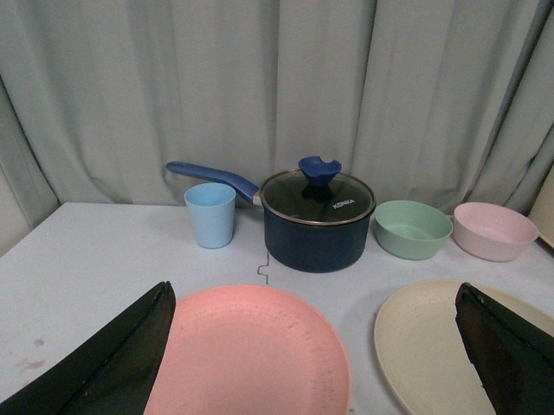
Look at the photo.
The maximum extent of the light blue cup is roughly 4.1 inches.
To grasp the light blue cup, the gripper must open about 2.5 inches.
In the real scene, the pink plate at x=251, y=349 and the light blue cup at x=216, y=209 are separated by 8.1 inches, point to point.
